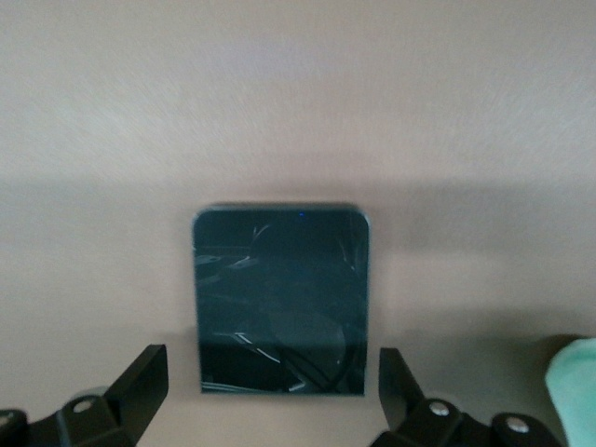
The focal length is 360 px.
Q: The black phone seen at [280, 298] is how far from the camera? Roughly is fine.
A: Close to 16 centimeters.
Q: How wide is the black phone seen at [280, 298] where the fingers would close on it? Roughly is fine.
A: 7 centimeters, roughly.
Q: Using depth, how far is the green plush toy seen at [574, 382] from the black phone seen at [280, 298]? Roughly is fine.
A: ~13 centimeters
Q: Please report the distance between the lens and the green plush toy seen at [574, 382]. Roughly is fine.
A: About 15 centimeters.
